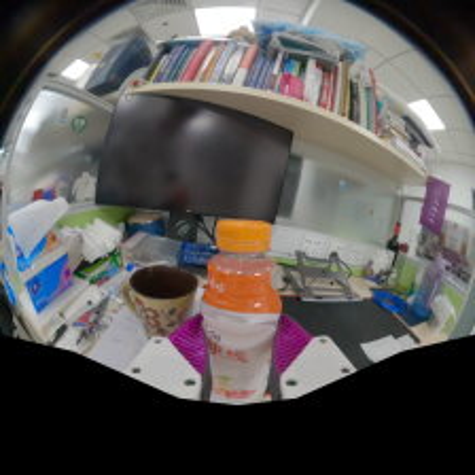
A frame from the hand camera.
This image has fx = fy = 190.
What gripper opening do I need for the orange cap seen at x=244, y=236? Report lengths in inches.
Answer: 0.7 inches
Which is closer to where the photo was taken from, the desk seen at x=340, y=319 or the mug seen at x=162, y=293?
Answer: the mug
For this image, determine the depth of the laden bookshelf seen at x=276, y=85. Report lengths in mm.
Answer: 376 millimeters
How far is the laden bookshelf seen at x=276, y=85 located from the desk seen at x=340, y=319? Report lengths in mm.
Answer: 640 millimeters
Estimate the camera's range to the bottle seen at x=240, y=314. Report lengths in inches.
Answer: 3.9 inches
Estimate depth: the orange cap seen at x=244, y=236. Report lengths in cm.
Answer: 10.5 centimeters
